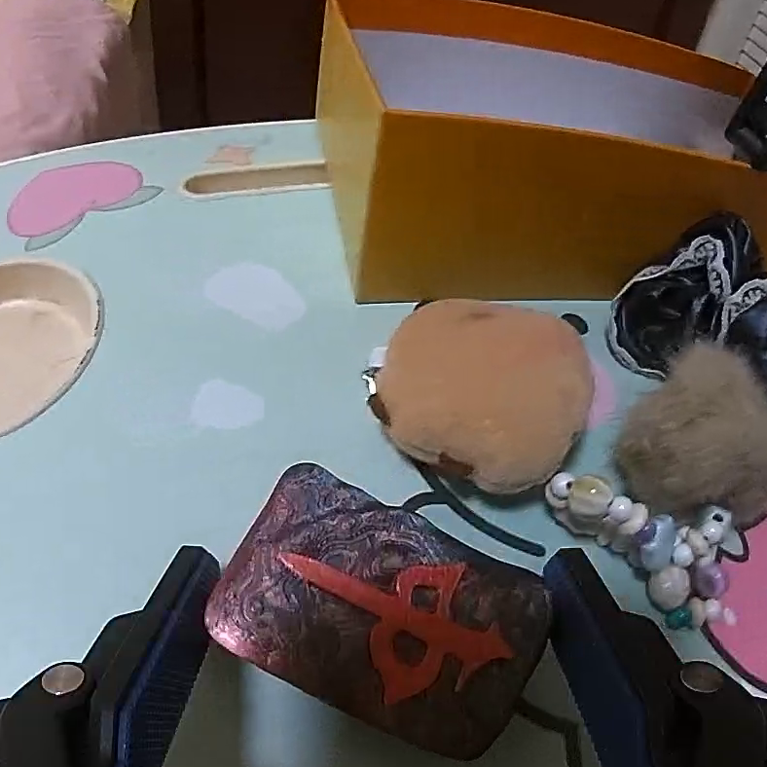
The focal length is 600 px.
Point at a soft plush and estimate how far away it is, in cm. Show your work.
Pixel: (480, 388)
Endpoints: (389, 345), (580, 430)
Size in the image = sqrt((580 - 389)**2 + (430 - 345)**2) = 209 px
Actual size ~ 5.0 cm
Depth = focal length * actual size / size in the image = 600 * 5.0 / 209 = 14.4 cm
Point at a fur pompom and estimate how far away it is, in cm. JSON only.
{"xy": [708, 436], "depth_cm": 11.8}
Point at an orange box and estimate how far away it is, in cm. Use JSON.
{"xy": [486, 173], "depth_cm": 14.9}
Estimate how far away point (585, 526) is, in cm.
13.4
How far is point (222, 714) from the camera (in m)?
0.108
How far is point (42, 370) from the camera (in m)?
0.160
